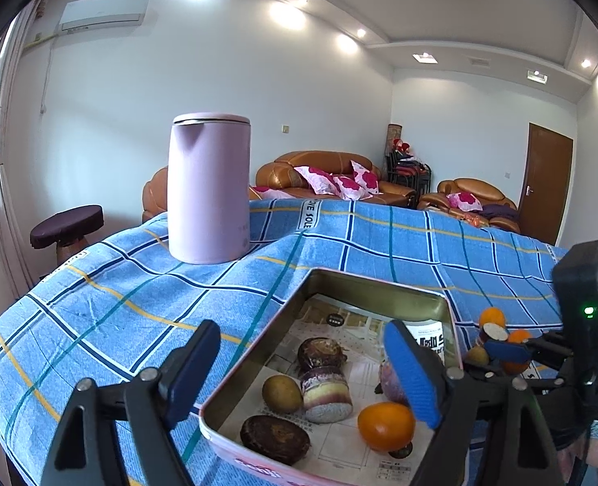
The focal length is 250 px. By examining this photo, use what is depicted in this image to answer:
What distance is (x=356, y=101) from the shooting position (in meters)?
3.306

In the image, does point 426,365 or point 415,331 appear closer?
point 426,365

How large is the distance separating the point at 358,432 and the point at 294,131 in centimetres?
298.4

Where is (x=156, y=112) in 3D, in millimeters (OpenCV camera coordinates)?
(-1206, -1129, 1648)

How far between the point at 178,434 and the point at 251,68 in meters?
2.810

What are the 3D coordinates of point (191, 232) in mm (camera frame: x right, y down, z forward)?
(-153, -17, 333)

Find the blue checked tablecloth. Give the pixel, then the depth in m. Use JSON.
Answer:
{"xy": [105, 304], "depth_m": 0.211}

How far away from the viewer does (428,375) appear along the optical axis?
7.1 centimetres

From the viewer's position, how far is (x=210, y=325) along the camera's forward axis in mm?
103

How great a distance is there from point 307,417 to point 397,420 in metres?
0.060

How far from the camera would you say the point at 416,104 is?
365.2cm

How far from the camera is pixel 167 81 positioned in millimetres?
1603

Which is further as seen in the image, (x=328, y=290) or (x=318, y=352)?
(x=328, y=290)

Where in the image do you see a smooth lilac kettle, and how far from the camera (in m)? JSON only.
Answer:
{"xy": [209, 190], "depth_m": 0.318}

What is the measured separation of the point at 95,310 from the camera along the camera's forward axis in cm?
19.9

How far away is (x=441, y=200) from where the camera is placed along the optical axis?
299.3cm

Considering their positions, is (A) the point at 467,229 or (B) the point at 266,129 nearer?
(A) the point at 467,229

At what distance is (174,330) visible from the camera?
211 millimetres

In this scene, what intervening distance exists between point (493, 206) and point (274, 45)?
135.62 inches
